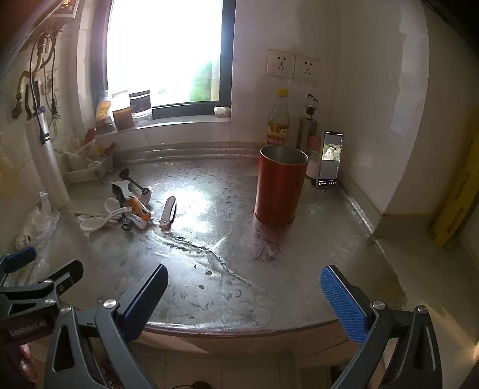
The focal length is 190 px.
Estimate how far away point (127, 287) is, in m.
0.24
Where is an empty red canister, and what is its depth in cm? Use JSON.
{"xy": [280, 188], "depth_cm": 31.3}
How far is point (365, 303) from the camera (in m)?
0.07
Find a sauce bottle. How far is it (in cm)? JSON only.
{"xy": [278, 120], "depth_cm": 48.0}
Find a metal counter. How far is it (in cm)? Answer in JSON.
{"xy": [210, 254], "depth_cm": 30.3}
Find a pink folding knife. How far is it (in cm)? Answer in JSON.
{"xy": [168, 212], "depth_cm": 36.5}
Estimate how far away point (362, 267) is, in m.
0.29
